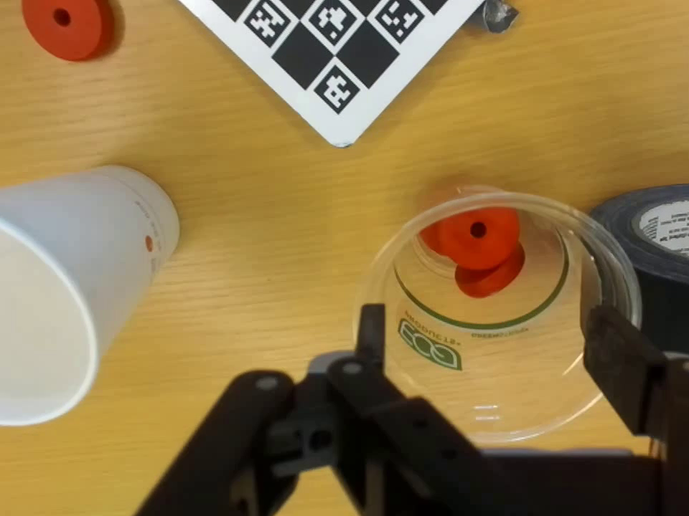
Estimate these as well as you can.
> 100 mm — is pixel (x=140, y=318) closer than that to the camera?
nope
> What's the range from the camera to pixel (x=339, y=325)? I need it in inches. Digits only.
12.0
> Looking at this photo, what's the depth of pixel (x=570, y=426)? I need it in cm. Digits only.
31.4
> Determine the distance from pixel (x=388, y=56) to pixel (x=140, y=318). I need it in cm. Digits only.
20.6
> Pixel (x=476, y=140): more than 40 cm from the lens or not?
nope
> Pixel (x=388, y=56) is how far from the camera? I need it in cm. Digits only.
22.4
